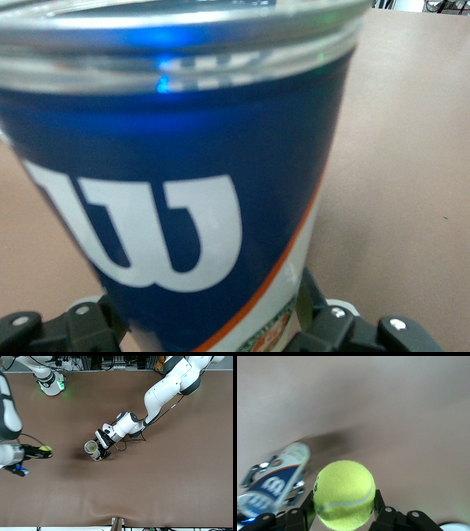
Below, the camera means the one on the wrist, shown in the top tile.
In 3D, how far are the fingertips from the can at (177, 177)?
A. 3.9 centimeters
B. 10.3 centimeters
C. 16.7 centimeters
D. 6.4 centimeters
B. 10.3 centimeters
